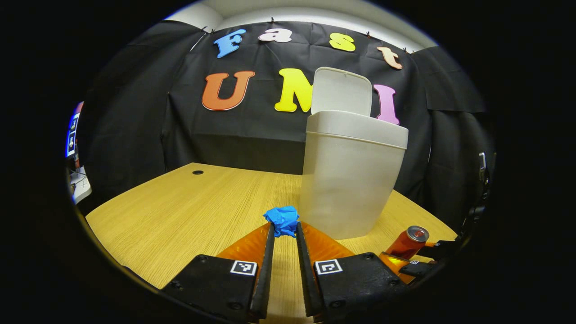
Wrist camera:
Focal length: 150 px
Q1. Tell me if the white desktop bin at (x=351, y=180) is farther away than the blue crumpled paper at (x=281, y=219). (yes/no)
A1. Yes

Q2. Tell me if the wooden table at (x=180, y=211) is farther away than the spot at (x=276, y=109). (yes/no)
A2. No

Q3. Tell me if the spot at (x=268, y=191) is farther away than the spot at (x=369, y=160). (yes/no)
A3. Yes

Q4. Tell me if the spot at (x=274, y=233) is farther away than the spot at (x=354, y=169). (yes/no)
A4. No

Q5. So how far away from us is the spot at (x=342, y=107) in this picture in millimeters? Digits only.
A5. 342

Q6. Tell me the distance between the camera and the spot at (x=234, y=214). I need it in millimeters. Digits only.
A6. 311

